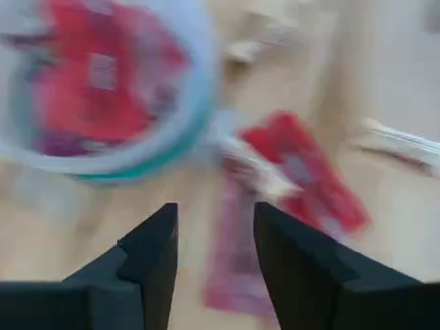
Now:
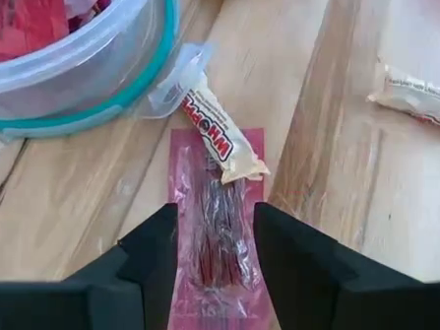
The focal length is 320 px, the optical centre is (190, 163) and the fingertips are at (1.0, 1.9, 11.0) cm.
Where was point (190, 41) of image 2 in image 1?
[222, 108]
